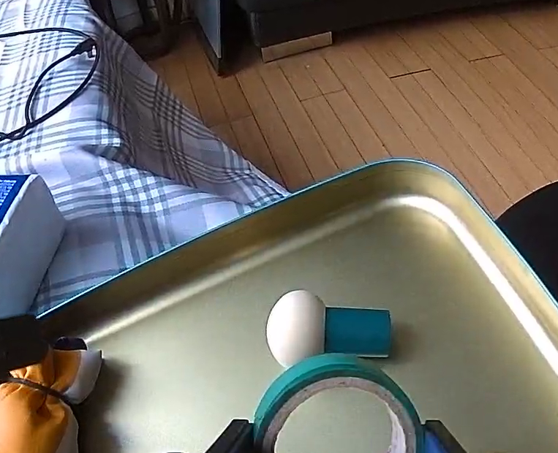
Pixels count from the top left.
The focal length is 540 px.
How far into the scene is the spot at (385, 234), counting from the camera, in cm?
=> About 30.4 cm.
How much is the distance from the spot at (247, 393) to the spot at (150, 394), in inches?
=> About 2.1 in.
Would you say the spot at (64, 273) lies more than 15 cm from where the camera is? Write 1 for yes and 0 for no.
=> 1
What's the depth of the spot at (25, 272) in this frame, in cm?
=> About 32.1 cm.
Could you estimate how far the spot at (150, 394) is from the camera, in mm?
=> About 271 mm.
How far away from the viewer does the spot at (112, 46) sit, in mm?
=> About 594 mm.
